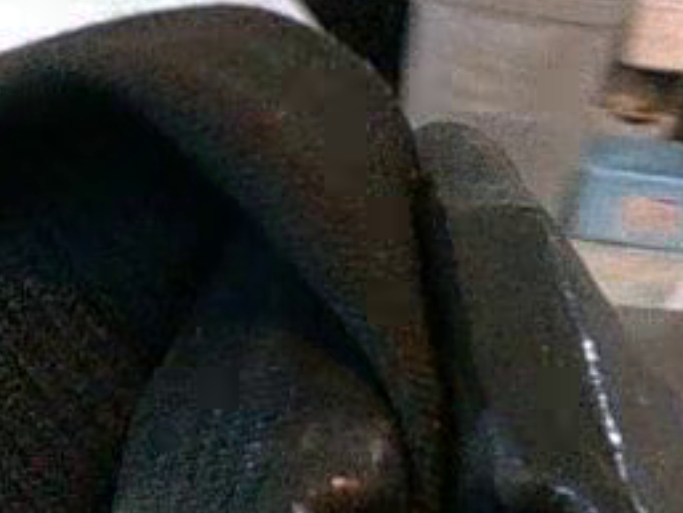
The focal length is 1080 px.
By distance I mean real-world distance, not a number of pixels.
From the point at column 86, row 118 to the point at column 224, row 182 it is 12 millimetres.
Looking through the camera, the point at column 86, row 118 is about 75 millimetres away.
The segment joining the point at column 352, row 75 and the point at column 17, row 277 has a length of 33 millimetres.
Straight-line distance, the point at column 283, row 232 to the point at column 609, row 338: 22 millimetres.
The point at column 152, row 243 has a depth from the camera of 74 millimetres.
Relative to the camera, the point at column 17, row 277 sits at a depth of 75 millimetres.
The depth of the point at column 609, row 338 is 70 millimetres.
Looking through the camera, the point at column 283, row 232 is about 68 millimetres away.
